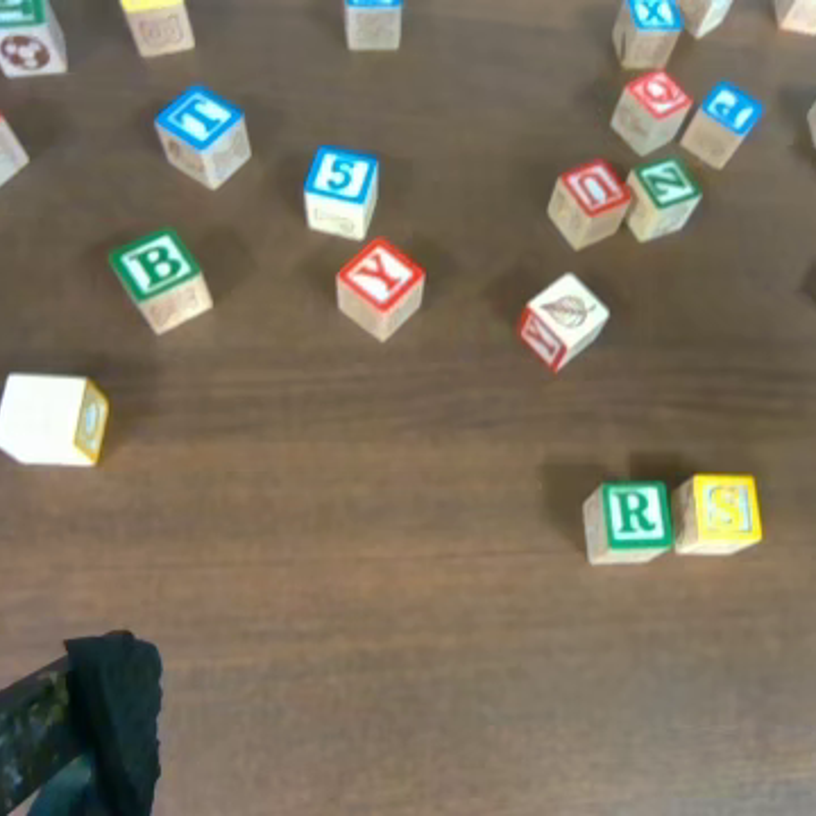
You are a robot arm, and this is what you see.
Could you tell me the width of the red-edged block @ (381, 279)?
39 mm
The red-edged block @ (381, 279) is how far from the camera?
344 mm
